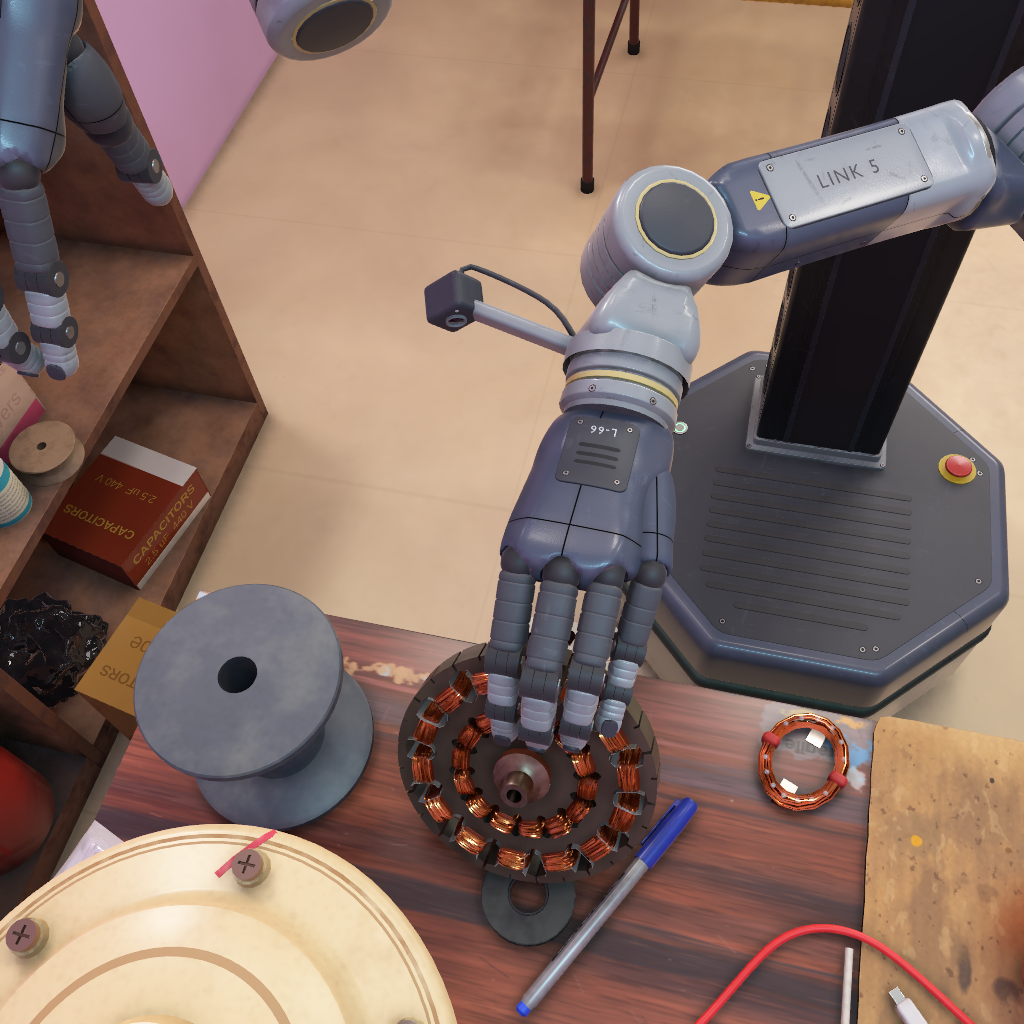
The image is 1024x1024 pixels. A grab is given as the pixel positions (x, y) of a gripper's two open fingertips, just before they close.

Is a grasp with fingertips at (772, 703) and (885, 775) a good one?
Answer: No

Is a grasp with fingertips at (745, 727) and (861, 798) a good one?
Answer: Yes

